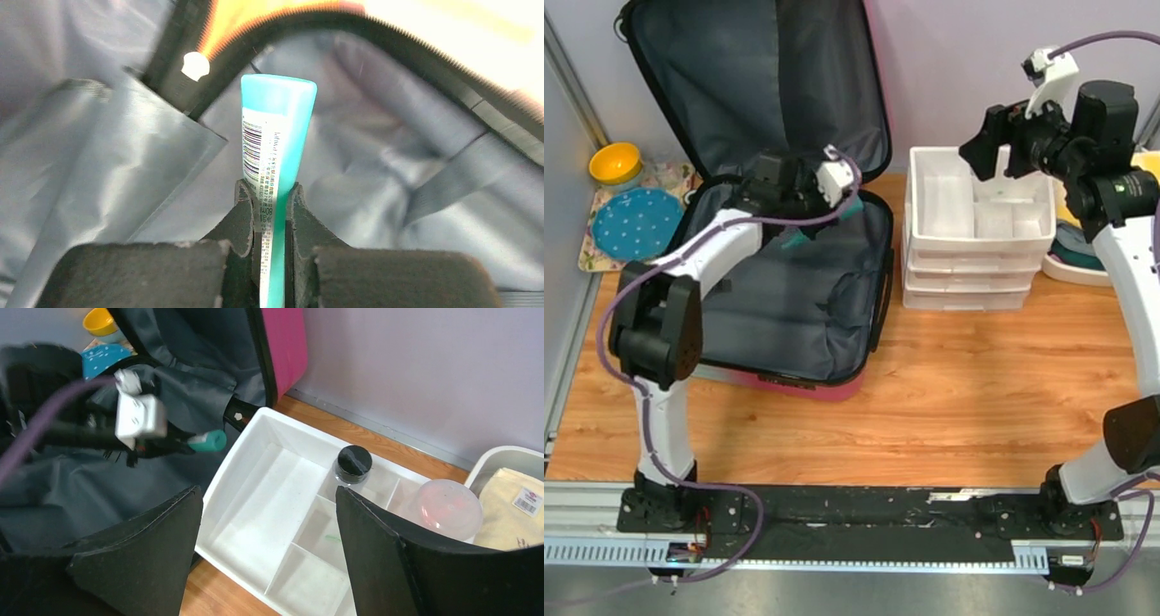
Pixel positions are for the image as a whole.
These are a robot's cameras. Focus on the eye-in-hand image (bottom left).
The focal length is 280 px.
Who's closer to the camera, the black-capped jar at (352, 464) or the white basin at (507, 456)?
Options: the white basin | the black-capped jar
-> the black-capped jar
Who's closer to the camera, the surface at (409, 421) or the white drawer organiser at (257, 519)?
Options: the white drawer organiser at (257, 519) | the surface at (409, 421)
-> the white drawer organiser at (257, 519)
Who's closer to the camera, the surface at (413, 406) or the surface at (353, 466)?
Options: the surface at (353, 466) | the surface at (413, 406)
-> the surface at (353, 466)
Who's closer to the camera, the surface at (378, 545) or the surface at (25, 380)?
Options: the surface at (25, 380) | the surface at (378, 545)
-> the surface at (378, 545)
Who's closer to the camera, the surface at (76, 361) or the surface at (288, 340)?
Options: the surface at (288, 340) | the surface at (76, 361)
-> the surface at (76, 361)
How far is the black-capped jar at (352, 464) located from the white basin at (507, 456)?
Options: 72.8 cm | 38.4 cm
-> 38.4 cm
